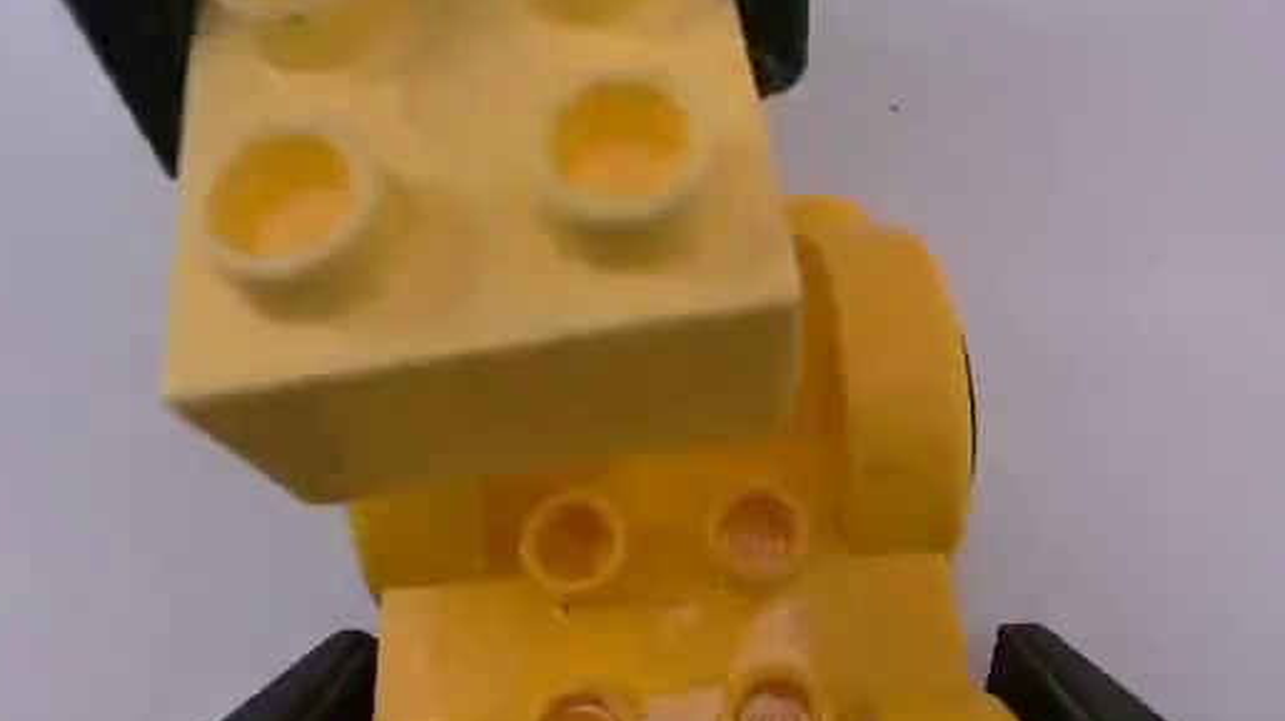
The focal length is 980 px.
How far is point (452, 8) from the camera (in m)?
0.06
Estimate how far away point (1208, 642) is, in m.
0.10
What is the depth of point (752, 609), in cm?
7.7
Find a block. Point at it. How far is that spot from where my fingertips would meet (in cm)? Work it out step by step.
Where the fingertips would meet: pixel (698, 684), depth ≈ 9.5 cm
Block: pixel (485, 245), depth ≈ 5.0 cm
Forward = object depth − fingertip depth = 5.0 − 9.5 = -4.5 cm
Right of the fingertips ≈ -1.1 cm
Down from the fingertips ≈ -3.9 cm
Distance = √(forward² + right² + down²) = √((-4.5)² + (-1.1)² + (-3.9)²) = 6.1 cm
